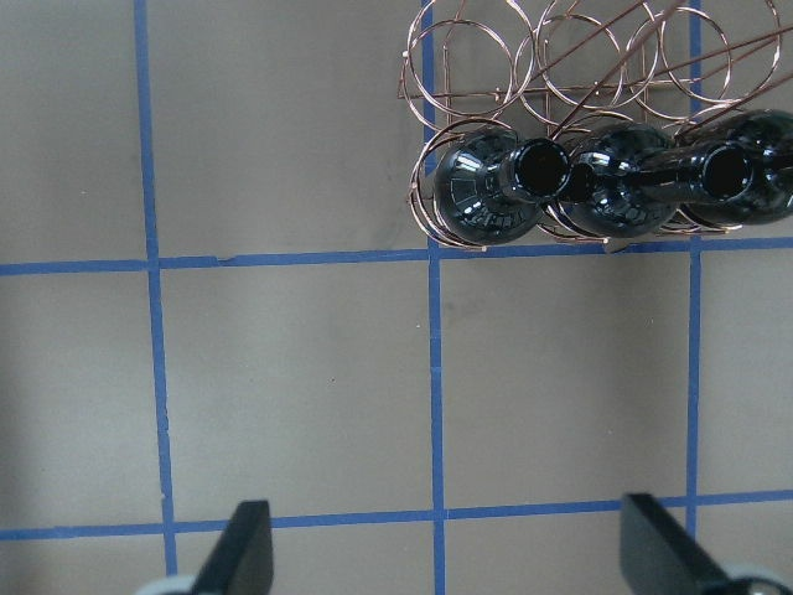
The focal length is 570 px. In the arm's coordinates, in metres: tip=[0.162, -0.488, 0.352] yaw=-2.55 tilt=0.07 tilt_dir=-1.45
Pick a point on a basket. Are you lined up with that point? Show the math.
Basket: at (544, 50)
Where the gripper would land: (401, 351)
Gap right in the picture: about 0.128 m
Gap up in the picture: about 0.262 m
Picture right, in the arm's axes = (cos(yaw), sin(yaw)) = (cos(-2.55), sin(-2.55)) = (-0.830, -0.558)
Picture up, in the arm's axes = (-sin(yaw), cos(yaw)) = (0.558, -0.830)
Move = gap right * picture right + gap up * picture up = 0.128 * (-0.830, -0.558) + 0.262 * (0.558, -0.830) = (0.040, -0.289) m
Target = tip + move = (0.162, -0.488) + (0.040, -0.289) = (0.202, -0.777) m
Length of the move = sqrt(0.040^2 + (-0.289)^2) = 0.292 m
Lined up (within 0.02 m)? 0.292 >= 0.02, so no
